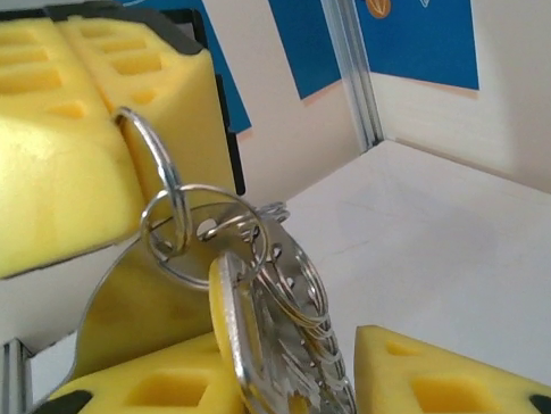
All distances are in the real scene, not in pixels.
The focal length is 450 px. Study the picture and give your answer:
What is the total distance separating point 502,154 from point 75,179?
700 mm

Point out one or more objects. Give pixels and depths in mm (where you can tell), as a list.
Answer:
- keyring [166,191]
- keys [234,328]: 70 mm

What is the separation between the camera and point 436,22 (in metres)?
0.63

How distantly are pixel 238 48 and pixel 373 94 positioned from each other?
0.29 metres

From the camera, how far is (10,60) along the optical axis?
3.36 inches

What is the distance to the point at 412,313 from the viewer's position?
0.51 meters

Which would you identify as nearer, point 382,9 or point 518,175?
point 518,175

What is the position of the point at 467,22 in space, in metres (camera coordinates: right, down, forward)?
(0.263, -0.253, 0.583)

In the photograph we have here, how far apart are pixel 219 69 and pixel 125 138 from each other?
70.0 cm

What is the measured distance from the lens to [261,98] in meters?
0.78

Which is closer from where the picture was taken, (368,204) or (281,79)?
(368,204)

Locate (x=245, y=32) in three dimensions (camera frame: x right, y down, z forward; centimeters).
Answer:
(-4.8, -28.8, 72.6)

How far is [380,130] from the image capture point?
0.90 metres

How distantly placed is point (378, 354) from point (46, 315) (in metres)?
0.77

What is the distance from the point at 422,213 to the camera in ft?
2.14

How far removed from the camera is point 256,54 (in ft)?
2.46

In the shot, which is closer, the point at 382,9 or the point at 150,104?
the point at 150,104

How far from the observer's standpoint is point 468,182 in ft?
2.21
